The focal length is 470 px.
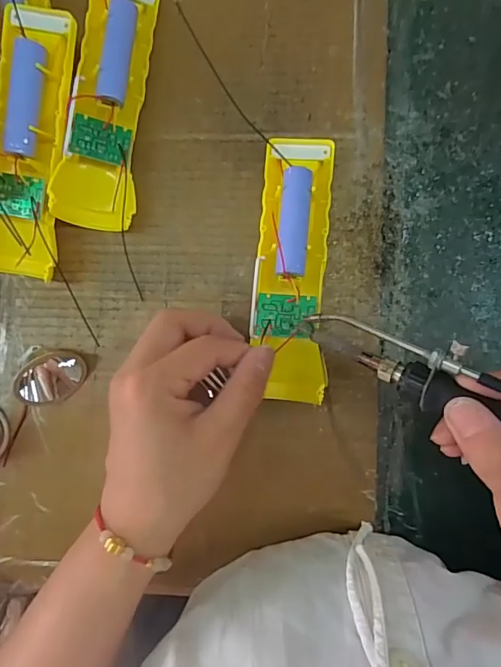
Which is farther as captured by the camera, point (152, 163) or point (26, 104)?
point (152, 163)

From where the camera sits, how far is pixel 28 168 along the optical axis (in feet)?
0.923

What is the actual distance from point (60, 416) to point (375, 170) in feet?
0.861

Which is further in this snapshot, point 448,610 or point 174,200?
point 174,200

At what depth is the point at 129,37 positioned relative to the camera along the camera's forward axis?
0.929ft

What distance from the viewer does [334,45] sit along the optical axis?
0.950 feet

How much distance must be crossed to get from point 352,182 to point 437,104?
0.236 ft

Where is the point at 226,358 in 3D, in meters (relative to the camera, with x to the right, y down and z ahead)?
(-0.012, 0.013, 0.245)

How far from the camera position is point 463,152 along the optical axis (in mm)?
289

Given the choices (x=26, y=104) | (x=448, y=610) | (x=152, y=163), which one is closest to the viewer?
(x=448, y=610)

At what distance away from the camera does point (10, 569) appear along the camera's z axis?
0.312 meters

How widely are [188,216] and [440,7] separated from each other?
20.4cm

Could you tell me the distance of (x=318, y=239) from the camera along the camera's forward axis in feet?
0.915

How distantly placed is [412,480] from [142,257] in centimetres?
22.7

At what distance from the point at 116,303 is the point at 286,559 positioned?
189mm

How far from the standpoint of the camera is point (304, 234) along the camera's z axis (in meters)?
0.275

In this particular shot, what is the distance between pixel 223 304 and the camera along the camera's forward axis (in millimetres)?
306

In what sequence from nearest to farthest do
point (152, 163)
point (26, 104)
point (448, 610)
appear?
point (448, 610) → point (26, 104) → point (152, 163)

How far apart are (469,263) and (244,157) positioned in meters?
0.158

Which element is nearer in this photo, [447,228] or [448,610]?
[448,610]

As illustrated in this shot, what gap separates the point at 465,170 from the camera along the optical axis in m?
0.289

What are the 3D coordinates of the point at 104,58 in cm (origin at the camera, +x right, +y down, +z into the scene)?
(-8.8, -16.6, 27.9)

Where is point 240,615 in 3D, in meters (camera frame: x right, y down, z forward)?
(-0.005, 0.137, 0.229)
